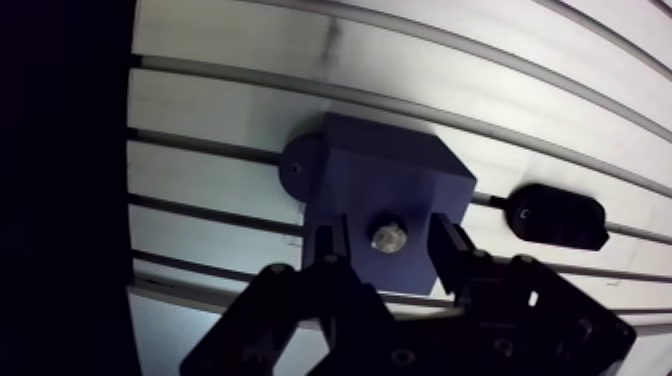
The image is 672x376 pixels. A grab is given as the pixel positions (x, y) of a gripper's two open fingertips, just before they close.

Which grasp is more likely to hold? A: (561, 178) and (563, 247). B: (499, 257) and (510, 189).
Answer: A

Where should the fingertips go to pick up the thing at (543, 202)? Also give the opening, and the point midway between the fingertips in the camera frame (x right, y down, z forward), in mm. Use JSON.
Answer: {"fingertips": [[559, 249], [583, 184]], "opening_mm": 60, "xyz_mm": [200, 21, 259]}

